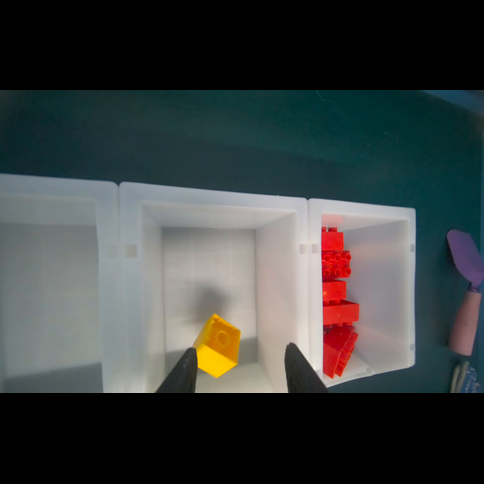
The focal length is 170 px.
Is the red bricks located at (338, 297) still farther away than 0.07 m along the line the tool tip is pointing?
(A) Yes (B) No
(A) Yes
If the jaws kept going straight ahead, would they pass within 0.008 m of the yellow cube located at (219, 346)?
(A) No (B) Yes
(A) No
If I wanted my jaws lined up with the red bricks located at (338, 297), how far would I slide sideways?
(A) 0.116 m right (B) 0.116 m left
(A) 0.116 m right
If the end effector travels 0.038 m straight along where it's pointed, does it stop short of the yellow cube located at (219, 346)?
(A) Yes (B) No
(B) No
